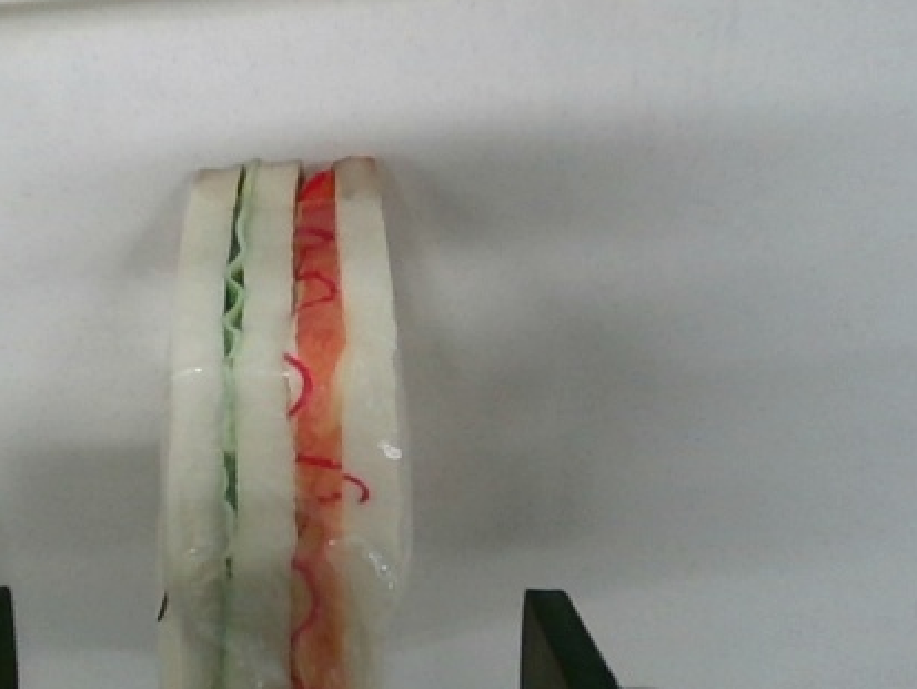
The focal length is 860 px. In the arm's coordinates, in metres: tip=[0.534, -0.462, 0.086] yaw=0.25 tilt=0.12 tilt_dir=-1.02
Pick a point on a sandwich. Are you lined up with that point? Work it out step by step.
Sandwich: at (287, 492)
Spot straight below the gripper: (275, 598)
Gap right in the picture ≈ 0.002 m
Gap up in the picture ≈ 0.013 m
Picture right, in the arm's axes = (cos(yaw), sin(yaw)) = (cos(0.25), sin(0.25)) = (0.969, 0.247)
Picture up, in the arm's axes = (-sin(yaw), cos(yaw)) = (-0.247, 0.969)
Move = gap right × picture right + gap up × picture up = 0.002 × (0.969, 0.247) + 0.013 × (-0.247, 0.969) = (-0.001, 0.013) m
New position = tip + move = (0.534, -0.462) + (-0.001, 0.013) = (0.533, -0.449) m
Distance to move = √((-0.001)² + 0.013²) = 0.013 m
Lined up (within 0.02 m)? 0.013 < 0.02, so yes
